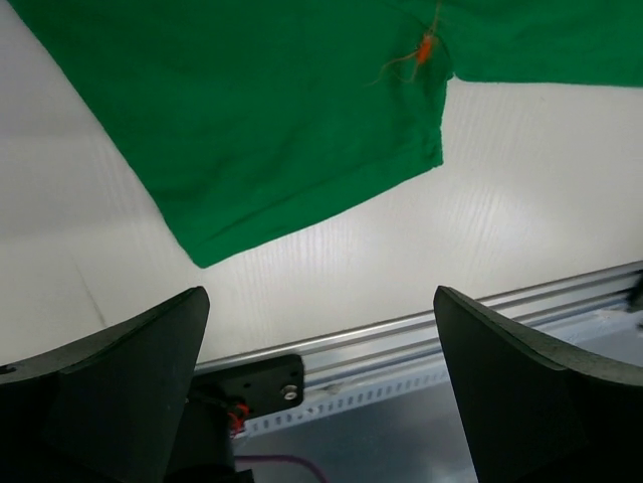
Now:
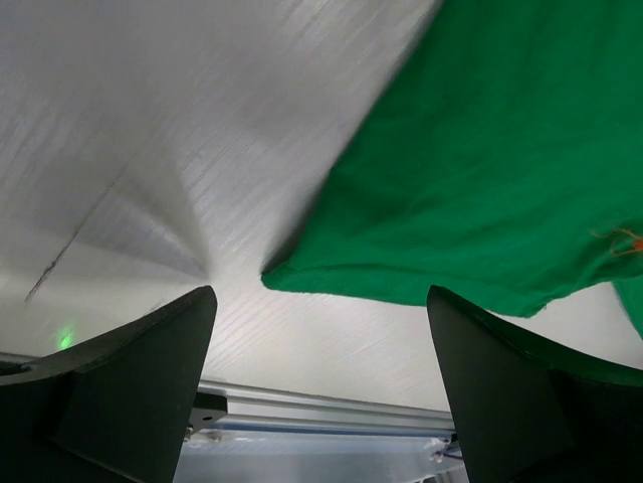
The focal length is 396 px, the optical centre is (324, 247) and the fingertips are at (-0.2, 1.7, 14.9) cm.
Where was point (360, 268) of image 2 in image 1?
[238, 223]
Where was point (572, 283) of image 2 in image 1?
[416, 122]
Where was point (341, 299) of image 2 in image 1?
[264, 247]
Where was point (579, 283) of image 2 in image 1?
[421, 118]
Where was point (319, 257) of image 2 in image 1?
[195, 236]
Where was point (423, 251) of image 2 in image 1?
[266, 186]
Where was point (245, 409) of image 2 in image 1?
[330, 356]
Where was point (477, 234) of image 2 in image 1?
[287, 151]
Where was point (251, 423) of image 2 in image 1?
[359, 366]
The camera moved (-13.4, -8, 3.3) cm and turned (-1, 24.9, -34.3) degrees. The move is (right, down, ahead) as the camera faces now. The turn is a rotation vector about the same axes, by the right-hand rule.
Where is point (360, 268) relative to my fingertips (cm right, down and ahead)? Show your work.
Match in image 1: (238, 223)
Lens distortion: small
Corrected for the turn = (238, 223) rotated by (1, -24.9, 34.3) degrees = (77, 100)
Shift in x = 77 − 360 = -283 px
Pixels from centre = 77 − 324 = -247 px
Depth = (focal length × move right − pixels from centre × move ahead) / shift = (396 × (-13.4) − (-247) × 3.3) / (-283) = (-5306.4 − (-815.1)) / (-283) = -4491.3 / (-283) = 15.9 cm
Right of the camera = (x − centre x) × depth / focal length = (360 − 324) × 15.9 / 396 = 1.4 cm
Down from the camera = (y − centre y) × depth / focal length = (268 − 247) × 15.9 / 396 = 0.8 cm
From the fingertips = (right, down, depth) − fingertips = (1.4, 0.8, 15.9) − (-0.2, 1.7, 14.9) = (1.6, -0.9, 1.0) cm
Would closing now pinch that exact spot? maybe
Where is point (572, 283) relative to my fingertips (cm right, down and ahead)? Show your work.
Match in image 1: (416, 122)
Lens distortion: small
Corrected for the turn = (416, 122) rotated by (1, -24.9, 34.3) degrees = (306, 142)
Shift in x = 306 − 572 = -266 px
Pixels from centre = 306 − 324 = -18 px
Depth = (focal length × move right − pixels from centre × move ahead) / shift = (396 × (-13.4) − (-18) × 3.3) / (-266) = (-5306.4 − (-59.4)) / (-266) = -5247 / (-266) = 19.7 cm
Right of the camera ≈ 12.5 cm
Down from the camera ≈ 1.8 cm
From the fingertips = (right, down, depth) − fingertips = (12.5, 1.8, 19.7) − (-0.2, 1.7, 14.9) = (12.7, 0.1, 4.8) cm
Would closing now pinch that exact spot? no
